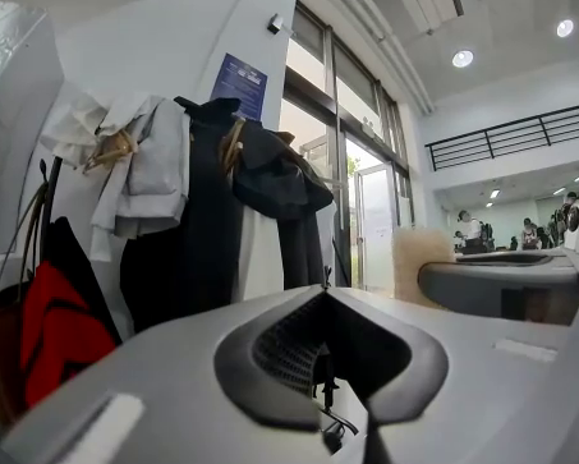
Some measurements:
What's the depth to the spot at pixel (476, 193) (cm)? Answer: 393.6
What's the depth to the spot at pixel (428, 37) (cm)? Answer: 209.2
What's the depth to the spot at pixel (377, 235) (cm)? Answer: 331.6
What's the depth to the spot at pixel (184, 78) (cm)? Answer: 71.9
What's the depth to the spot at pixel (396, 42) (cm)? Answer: 223.0
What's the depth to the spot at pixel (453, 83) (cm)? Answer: 305.0
